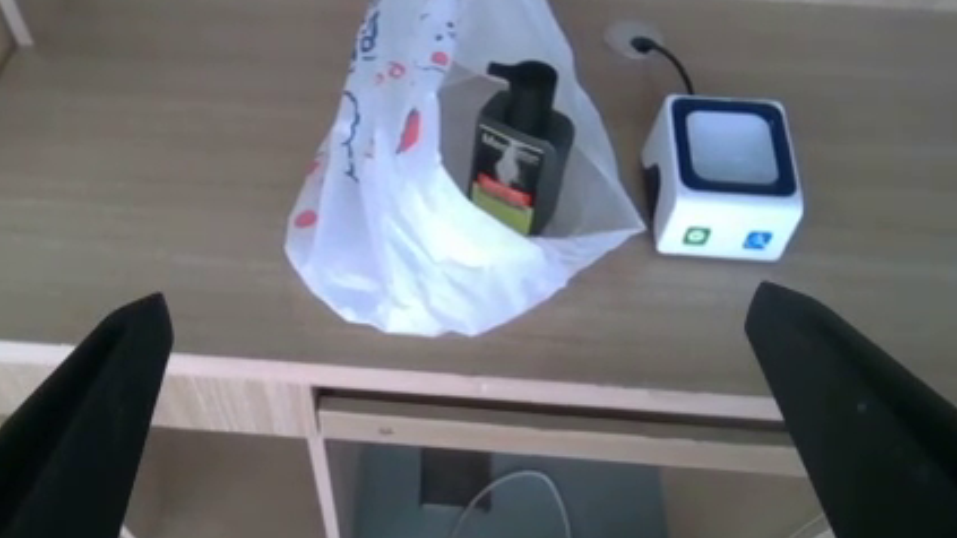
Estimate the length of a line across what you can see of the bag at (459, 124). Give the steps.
Physical size: about 23.6 cm
Opposite edges: (302, 192), (574, 75)
Size in the image = sqrt((574 - 302)^2 + (192 - 75)^2) = 296 px
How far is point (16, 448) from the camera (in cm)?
9.2
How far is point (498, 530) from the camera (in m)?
1.185
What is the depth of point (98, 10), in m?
0.744
